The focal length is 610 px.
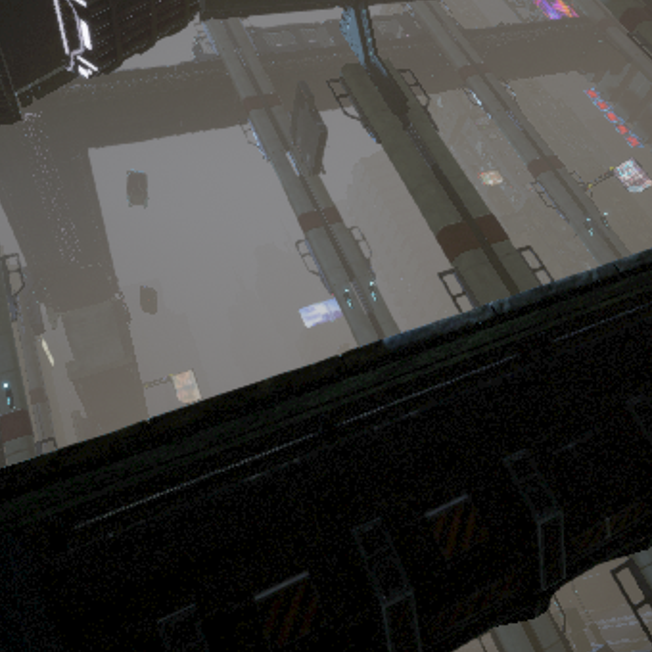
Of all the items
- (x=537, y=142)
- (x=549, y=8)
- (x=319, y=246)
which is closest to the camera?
(x=319, y=246)

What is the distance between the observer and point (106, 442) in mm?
3698

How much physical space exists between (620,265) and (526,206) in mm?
75446

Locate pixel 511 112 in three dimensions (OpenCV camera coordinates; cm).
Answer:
(1225, -1419, 3816)

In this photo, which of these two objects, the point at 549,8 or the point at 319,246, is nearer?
the point at 319,246

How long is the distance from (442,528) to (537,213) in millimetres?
74931

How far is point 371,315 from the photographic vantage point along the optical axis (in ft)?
96.6

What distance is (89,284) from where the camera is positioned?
5250 centimetres

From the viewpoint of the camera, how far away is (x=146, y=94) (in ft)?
122

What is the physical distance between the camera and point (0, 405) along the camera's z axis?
25268 millimetres

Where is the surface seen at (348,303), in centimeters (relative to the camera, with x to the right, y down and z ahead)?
(117, -126, 2970)

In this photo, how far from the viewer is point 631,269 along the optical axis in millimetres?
5265

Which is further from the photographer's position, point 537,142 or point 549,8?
point 549,8

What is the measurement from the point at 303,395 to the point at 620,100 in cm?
6405

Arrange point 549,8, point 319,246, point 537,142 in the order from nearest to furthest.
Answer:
1. point 319,246
2. point 537,142
3. point 549,8

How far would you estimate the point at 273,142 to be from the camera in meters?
33.8

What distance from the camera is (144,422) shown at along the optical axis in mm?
3775

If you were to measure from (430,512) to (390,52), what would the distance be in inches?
1700

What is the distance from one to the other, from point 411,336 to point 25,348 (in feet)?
149

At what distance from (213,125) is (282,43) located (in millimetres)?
8401

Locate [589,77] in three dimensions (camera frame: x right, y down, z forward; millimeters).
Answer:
(27382, -25833, 59006)

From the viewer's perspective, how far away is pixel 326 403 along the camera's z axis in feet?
16.3
